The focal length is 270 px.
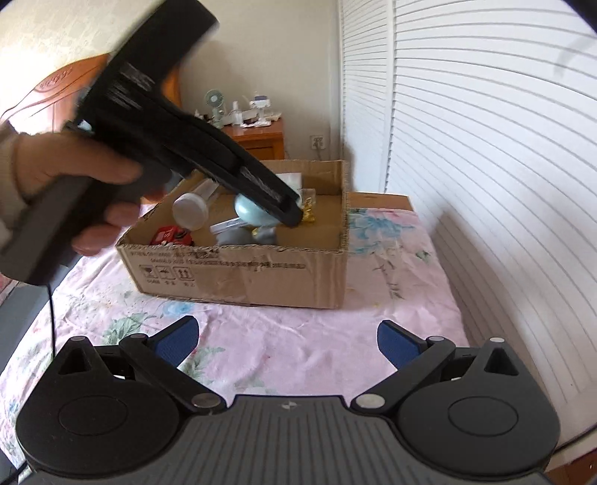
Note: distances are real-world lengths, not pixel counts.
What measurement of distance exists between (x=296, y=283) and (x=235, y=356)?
0.298 feet

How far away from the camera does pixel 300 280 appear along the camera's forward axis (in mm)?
257

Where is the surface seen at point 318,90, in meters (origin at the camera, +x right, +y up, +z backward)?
(0.160, 0.898, -1.315)

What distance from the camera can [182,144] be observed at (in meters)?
0.116

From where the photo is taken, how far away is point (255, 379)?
22.8 centimetres

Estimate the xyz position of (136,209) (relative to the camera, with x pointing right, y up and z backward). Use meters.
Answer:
(-0.081, 0.025, -0.130)

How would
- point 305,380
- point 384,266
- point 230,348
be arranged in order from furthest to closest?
point 384,266 → point 230,348 → point 305,380

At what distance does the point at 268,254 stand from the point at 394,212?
0.883ft

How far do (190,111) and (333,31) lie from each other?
0.883 m

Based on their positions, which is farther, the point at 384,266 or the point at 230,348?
the point at 384,266

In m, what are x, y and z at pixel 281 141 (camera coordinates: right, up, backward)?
(-0.031, 0.489, -1.116)

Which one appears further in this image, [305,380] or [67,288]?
[67,288]

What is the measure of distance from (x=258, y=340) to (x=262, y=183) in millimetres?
165

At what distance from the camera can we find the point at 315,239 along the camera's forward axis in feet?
1.156

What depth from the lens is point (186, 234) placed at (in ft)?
1.113

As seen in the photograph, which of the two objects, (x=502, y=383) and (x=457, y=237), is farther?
(x=457, y=237)

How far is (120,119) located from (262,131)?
1131 mm

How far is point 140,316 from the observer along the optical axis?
289 mm

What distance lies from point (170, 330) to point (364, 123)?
1.113 metres

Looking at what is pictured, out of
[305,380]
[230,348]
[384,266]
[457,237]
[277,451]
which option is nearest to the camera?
[277,451]

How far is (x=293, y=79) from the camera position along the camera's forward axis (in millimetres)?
1270

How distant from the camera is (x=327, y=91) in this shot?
4.319 ft

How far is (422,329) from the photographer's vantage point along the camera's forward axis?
245 millimetres
